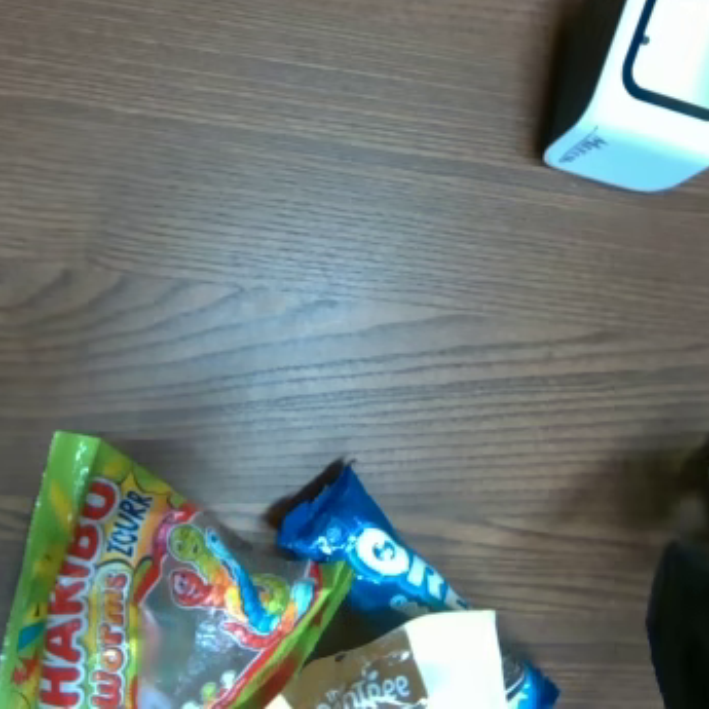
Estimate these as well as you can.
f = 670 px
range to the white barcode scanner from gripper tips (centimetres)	38.0
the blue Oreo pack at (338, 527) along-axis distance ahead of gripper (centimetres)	20.0
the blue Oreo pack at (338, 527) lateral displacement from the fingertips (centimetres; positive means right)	+2.6
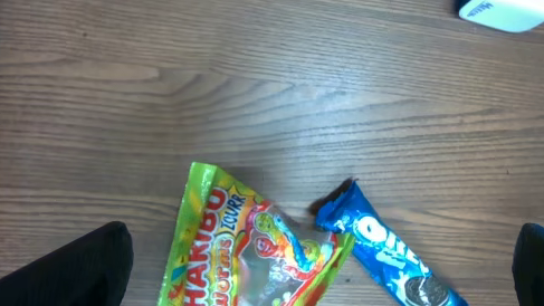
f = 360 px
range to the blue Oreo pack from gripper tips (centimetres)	29.2
